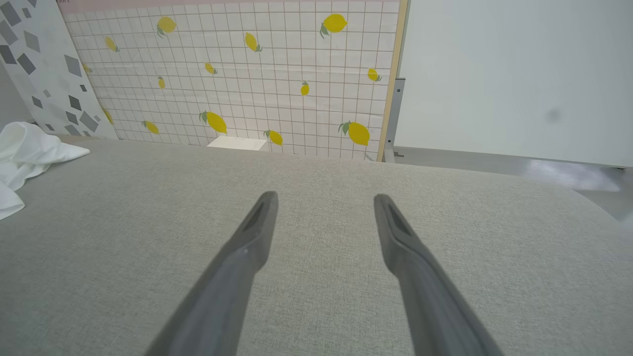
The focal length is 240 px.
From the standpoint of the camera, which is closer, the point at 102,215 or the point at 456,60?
the point at 102,215

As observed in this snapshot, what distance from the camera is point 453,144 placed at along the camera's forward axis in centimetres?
99.4

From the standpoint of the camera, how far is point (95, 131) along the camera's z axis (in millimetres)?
1123

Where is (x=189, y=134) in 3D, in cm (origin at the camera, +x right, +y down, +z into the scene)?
(-54.6, -18.6, 102.7)

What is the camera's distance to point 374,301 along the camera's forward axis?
8.51 inches

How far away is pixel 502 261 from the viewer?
252 mm

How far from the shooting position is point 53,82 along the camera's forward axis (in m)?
1.01

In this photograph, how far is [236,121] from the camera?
0.95m

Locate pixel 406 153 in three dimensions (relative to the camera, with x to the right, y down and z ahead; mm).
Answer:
(385, -107, 1058)

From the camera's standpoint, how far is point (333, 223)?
292 millimetres

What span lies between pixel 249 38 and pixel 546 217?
33.58 inches

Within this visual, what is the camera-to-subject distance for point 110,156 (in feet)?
1.43

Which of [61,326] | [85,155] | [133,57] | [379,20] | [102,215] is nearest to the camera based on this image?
[61,326]

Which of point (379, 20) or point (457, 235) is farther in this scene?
point (379, 20)

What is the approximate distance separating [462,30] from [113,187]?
3.337ft

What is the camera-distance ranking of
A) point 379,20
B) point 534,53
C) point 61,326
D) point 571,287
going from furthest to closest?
point 534,53 > point 379,20 > point 571,287 > point 61,326

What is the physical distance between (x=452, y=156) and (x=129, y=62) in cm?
133.4

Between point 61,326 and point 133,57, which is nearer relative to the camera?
point 61,326

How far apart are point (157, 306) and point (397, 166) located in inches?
14.45

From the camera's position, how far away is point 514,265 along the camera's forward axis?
0.25 metres

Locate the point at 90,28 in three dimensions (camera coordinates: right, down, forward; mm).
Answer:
(-840, -551, 845)

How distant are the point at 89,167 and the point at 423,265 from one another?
541 mm

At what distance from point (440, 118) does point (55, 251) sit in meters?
1.08
